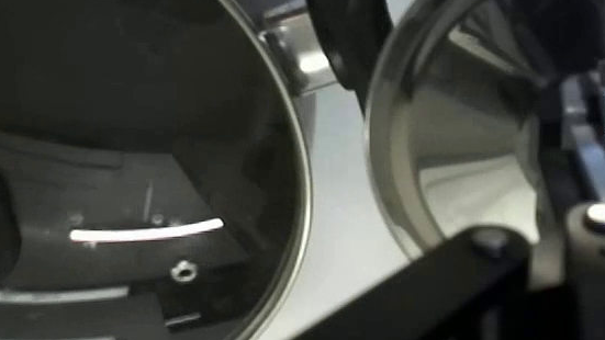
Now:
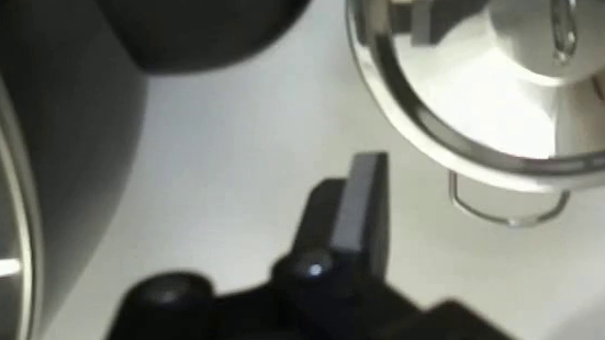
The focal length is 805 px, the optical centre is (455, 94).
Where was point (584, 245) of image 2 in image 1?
hidden
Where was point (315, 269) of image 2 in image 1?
on the gripper
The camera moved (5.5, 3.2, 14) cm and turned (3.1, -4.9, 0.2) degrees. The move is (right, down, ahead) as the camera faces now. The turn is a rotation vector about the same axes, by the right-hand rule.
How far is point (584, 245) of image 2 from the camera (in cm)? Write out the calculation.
Match in image 1: hidden, so can't triangulate
Depth ≈ 30.2 cm
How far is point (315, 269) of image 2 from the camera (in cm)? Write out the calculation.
Match in image 1: it moves with the camera, so can't triangulate
Depth ≈ 11.4 cm
